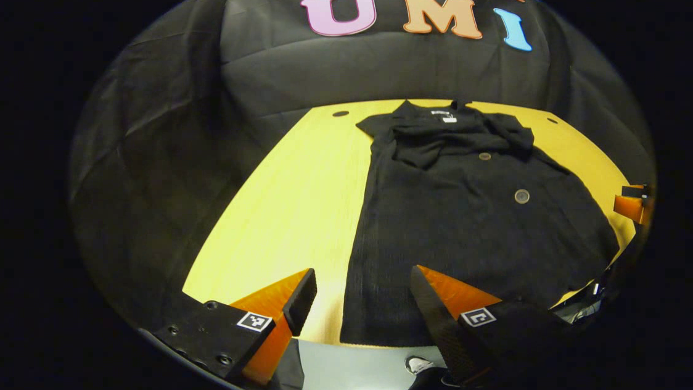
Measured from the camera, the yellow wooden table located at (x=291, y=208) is 26.1 cm away.
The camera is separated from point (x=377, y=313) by 13.4 cm.
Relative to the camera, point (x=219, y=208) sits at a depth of 59.9 cm.
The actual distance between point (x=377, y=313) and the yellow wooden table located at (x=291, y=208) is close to 18.4 cm.
